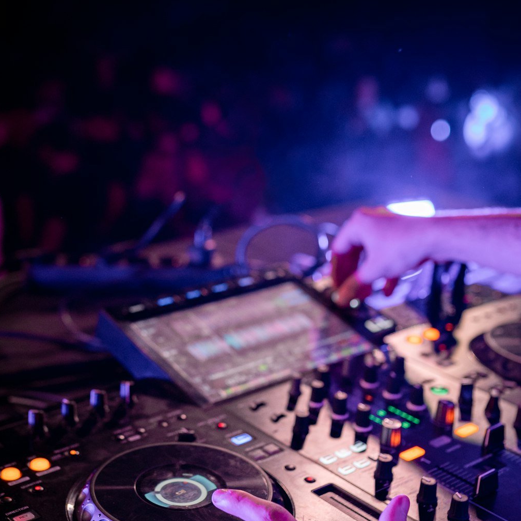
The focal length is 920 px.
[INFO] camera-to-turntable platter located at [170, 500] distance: 810 millimetres
